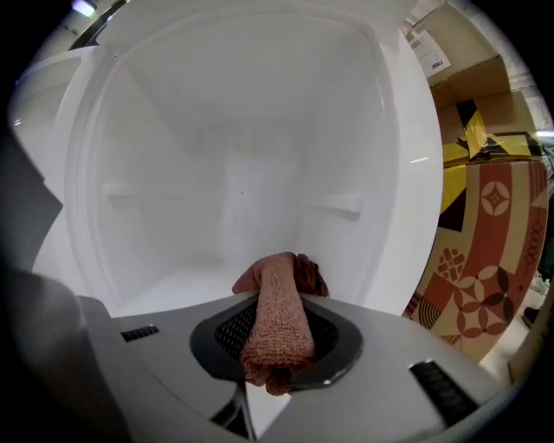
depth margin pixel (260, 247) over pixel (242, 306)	15 centimeters.
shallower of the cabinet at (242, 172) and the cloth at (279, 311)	The cloth.
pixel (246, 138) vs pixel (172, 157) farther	Pixel (246, 138).
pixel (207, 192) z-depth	21 centimeters.
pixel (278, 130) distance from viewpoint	19 centimeters.
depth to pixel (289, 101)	14 centimeters.
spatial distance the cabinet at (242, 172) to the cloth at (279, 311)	20 centimeters.
